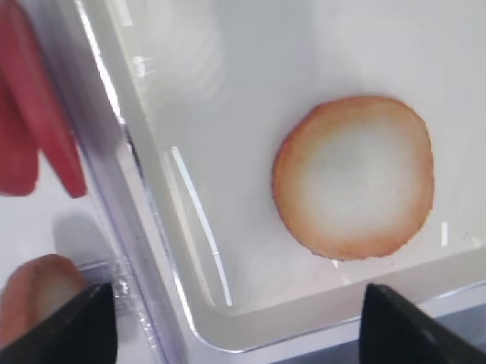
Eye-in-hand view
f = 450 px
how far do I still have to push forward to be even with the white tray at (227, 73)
The white tray at (227, 73) is 14.7 centimetres ahead.
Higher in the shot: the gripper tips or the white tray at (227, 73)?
In the shot, the white tray at (227, 73) appears higher than the gripper tips.
